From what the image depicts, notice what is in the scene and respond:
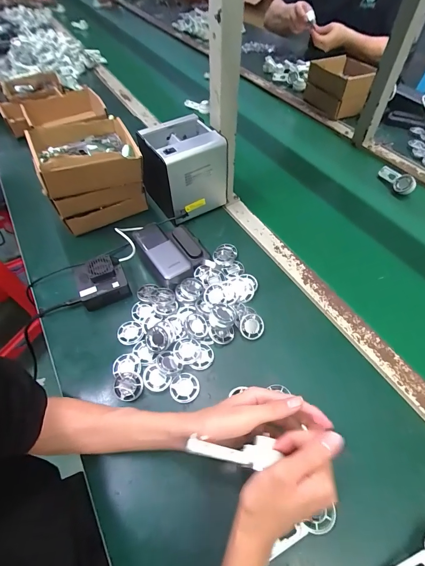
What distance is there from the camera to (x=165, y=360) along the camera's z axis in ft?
1.439

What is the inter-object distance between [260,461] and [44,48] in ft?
4.218

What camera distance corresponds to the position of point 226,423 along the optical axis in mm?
302

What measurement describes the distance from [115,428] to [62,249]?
0.375m

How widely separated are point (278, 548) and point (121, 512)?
174 mm

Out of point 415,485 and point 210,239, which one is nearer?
point 415,485

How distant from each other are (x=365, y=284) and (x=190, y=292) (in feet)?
1.041

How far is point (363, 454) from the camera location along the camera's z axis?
0.373 metres

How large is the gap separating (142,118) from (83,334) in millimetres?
663

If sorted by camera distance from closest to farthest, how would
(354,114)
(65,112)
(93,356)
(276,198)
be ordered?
1. (93,356)
2. (276,198)
3. (65,112)
4. (354,114)

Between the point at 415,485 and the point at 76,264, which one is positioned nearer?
the point at 415,485

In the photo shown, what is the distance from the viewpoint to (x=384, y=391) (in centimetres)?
42.1

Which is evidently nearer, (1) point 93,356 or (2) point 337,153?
(1) point 93,356

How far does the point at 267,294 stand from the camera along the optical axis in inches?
20.55

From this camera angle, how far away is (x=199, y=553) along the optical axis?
33.3 centimetres

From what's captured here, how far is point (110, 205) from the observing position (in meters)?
0.580

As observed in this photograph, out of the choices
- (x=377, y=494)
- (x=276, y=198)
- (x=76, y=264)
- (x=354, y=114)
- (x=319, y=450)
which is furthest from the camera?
(x=354, y=114)

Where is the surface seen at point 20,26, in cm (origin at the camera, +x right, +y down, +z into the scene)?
(-75.5, -100.7, 119.6)

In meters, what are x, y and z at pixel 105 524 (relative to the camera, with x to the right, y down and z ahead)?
(-0.118, 0.266, 0.335)

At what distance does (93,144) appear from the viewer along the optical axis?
55.5 cm

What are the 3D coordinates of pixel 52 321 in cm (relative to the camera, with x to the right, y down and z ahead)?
(-25.8, 6.2, 49.3)

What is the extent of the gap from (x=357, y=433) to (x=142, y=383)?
0.939 ft

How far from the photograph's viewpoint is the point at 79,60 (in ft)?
3.362
